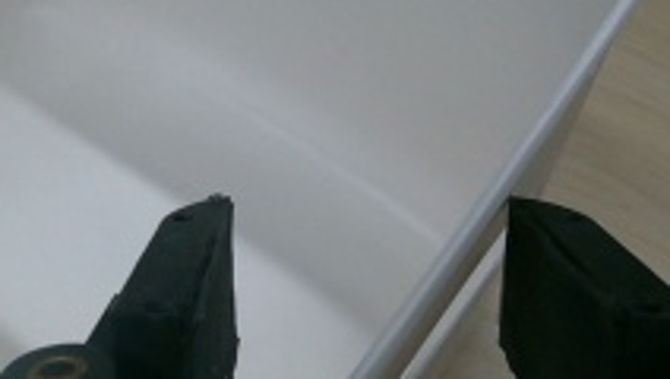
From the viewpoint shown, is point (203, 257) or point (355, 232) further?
point (355, 232)

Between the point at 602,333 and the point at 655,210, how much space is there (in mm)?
199

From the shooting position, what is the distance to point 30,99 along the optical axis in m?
0.275

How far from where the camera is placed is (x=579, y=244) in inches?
3.26

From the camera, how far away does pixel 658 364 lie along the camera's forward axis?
70 millimetres

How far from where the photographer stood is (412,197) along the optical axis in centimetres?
23.7

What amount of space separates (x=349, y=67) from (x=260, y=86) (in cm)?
4.6

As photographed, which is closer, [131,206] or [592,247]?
[592,247]

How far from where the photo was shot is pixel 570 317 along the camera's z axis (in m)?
0.078

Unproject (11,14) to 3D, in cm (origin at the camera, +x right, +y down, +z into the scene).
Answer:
(-13.7, -7.4, 28.6)

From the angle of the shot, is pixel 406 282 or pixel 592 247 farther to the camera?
pixel 406 282

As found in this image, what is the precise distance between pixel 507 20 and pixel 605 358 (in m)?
0.124

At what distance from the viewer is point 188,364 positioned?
0.230 feet

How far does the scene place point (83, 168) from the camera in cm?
26.0

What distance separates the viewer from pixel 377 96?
229 mm

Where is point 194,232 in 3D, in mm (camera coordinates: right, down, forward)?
(-18, 5, 85)

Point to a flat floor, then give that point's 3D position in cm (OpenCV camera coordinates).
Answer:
[48,225], at (-10.5, 1.3, 24.8)
